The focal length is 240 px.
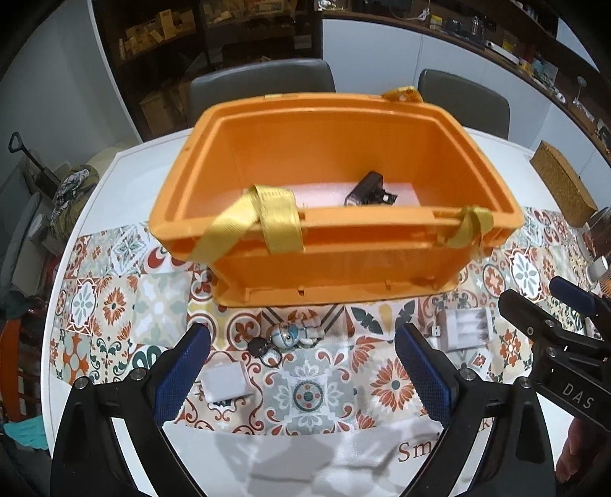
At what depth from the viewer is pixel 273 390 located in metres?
0.21

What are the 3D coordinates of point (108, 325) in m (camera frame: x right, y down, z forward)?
(-0.281, 0.095, 0.243)

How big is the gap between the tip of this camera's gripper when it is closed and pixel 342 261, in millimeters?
75

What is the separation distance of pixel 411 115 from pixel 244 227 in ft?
0.81

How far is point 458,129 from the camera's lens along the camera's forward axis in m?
0.19

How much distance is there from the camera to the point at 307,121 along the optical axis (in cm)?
23.8

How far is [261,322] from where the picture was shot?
0.814 ft

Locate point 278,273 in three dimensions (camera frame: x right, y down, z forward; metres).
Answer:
(-0.022, 0.012, 0.208)

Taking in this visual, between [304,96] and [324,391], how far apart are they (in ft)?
1.04

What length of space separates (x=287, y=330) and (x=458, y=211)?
17.8cm

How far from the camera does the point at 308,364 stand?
225mm

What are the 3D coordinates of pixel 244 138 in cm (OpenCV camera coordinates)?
(-7.1, -14.7, 25.2)

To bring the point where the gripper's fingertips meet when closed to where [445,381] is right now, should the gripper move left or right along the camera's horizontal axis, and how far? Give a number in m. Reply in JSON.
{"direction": "right", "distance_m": 0.051}

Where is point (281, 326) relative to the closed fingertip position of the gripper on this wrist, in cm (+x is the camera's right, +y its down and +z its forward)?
(-2.1, 3.0, 9.0)

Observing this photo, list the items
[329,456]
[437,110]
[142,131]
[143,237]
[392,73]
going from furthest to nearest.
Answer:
[142,131], [392,73], [143,237], [437,110], [329,456]

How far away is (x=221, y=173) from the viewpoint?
234 millimetres

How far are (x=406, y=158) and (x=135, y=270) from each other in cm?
42.1

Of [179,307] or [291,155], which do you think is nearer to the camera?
[179,307]

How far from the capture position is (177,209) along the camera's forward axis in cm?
15.3

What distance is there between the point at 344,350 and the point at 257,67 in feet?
2.02

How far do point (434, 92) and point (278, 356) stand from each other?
676 millimetres

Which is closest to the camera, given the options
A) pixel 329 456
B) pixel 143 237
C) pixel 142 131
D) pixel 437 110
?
pixel 329 456

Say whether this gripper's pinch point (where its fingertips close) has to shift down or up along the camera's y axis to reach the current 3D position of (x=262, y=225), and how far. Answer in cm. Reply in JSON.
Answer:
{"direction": "up", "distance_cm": 5.4}

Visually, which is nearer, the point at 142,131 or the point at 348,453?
the point at 348,453

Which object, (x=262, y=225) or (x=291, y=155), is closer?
(x=262, y=225)

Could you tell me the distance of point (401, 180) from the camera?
0.32 meters

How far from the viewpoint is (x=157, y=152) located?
0.44 metres
